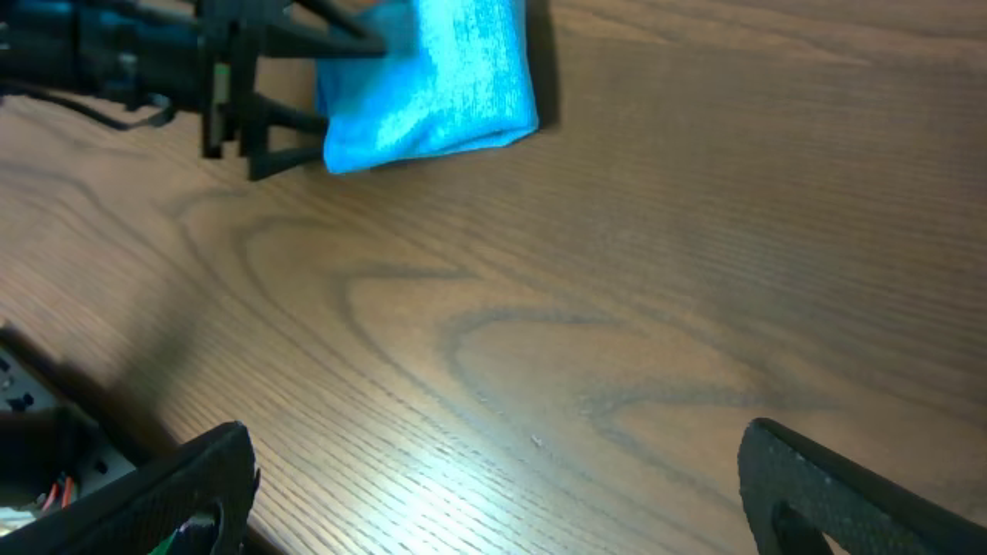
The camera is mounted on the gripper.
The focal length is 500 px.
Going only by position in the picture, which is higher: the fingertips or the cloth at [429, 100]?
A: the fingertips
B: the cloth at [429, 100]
B

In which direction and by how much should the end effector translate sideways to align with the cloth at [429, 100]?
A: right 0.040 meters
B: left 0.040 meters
B

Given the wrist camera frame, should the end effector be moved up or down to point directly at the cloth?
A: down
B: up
B

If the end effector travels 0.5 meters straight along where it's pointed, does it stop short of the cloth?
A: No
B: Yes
A

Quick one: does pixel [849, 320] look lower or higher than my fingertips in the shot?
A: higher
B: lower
A

